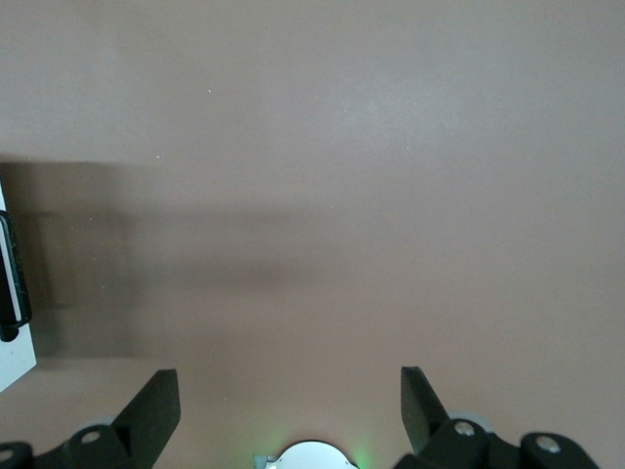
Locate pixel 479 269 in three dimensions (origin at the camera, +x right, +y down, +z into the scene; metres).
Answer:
(0.276, 0.055, 0.630)

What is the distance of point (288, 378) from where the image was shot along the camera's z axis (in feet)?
2.266

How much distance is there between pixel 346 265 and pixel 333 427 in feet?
1.051

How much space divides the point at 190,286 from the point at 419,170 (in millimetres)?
432

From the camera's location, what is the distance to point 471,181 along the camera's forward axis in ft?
1.965

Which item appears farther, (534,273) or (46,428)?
(46,428)

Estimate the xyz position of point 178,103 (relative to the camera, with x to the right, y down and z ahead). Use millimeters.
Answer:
(-215, -209, 591)

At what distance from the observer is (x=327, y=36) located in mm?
562

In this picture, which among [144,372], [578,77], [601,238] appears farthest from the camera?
[144,372]

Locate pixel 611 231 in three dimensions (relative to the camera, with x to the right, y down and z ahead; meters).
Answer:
(0.481, -0.008, 0.606)

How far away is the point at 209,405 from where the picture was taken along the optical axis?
71.1 centimetres

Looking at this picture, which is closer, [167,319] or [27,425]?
[167,319]

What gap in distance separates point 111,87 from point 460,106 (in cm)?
54.4

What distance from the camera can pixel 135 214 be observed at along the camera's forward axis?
635 mm

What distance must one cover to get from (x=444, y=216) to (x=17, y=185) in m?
0.716

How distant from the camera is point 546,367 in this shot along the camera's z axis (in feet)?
2.178

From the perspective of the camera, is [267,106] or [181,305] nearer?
[267,106]

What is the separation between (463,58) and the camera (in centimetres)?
56.0

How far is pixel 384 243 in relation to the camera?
2.059ft

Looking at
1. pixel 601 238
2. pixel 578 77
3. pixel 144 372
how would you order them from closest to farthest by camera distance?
1. pixel 578 77
2. pixel 601 238
3. pixel 144 372

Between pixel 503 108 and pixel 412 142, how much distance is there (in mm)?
144

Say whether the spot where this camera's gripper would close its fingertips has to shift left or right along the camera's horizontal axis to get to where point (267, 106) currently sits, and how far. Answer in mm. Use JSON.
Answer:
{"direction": "left", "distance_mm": 64}

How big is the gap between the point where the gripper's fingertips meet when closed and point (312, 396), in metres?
0.583

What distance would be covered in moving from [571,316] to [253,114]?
2.067 feet

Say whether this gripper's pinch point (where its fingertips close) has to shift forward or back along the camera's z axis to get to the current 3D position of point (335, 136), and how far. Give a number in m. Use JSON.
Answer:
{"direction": "forward", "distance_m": 0.429}

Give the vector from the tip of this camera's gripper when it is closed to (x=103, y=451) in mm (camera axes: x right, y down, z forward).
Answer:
(-44, -4, -67)

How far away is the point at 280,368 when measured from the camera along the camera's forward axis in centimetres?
68.7
